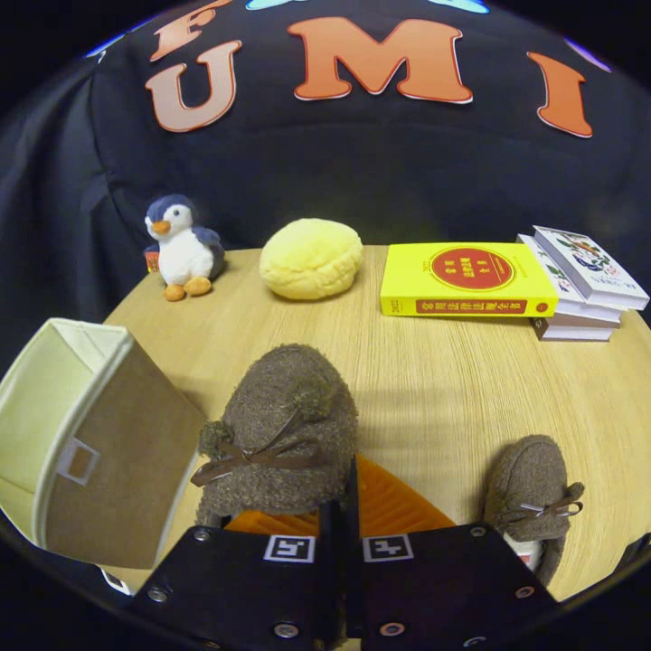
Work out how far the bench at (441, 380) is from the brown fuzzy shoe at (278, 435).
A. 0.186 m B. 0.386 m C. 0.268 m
C.
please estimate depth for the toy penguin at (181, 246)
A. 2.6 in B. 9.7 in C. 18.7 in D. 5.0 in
C.
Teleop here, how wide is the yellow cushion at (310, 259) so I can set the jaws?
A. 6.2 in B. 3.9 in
A.
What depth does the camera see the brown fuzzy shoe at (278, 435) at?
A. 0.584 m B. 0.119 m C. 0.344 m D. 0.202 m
B.
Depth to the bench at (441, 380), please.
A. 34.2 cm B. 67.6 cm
A.
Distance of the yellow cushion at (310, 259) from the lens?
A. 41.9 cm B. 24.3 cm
A.
